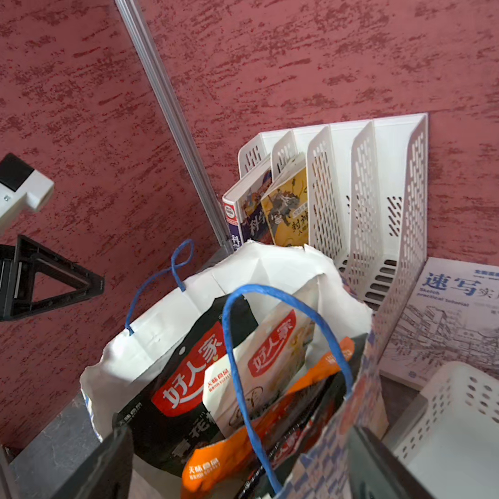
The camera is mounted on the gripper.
Q: Would you need to slide right to line up with the white basket at pixel <493, 453>?
A: Yep
Q: what move, relative to the hand itself, reaches the orange packet at pixel <217, 461>
Measure in millimeters.
A: 14 mm to the left / 134 mm down / 85 mm forward
Q: how far left or right do the fingers have to go to be in line with the printed red-black packet at pixel <168, 419>
Measure in millimeters.
A: 71 mm to the left
Q: Check the wrist cam and decide if the hand goes up or down to aim at the white basket at pixel <493, 453>.
A: Down
Q: Along the gripper's pointing direction, how far is the fingertip plane from the white basket at pixel <493, 453>, in millimeters?
A: 179 mm
